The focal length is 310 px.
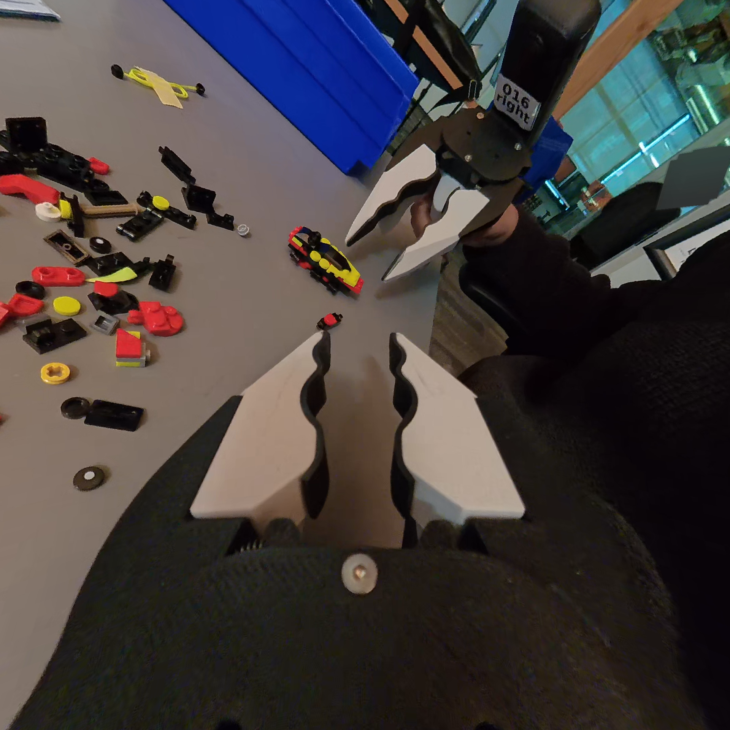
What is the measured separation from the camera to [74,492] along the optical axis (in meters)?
0.103

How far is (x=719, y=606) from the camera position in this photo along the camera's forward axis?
0.408 ft

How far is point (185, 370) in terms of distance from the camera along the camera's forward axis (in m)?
0.145

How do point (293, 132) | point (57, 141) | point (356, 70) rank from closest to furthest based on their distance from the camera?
point (57, 141)
point (356, 70)
point (293, 132)

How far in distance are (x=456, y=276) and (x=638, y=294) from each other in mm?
2478

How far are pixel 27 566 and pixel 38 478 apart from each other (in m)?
0.025

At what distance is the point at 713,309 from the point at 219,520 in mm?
293

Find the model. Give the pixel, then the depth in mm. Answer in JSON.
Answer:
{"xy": [326, 265], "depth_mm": 226}

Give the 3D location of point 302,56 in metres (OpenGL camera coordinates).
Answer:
(-0.061, 0.303, -0.301)

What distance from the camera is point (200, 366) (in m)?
0.150

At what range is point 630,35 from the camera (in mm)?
1835

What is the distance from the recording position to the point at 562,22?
6.50 inches

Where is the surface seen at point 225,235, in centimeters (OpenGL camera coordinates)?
(-9.2, 8.6, -20.3)

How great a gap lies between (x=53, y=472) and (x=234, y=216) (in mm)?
182

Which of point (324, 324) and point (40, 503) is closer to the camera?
point (40, 503)

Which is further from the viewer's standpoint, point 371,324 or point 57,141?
point 371,324

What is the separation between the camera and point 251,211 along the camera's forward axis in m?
0.230

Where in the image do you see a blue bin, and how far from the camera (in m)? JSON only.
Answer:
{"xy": [308, 71], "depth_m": 0.308}

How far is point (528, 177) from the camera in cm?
205.0
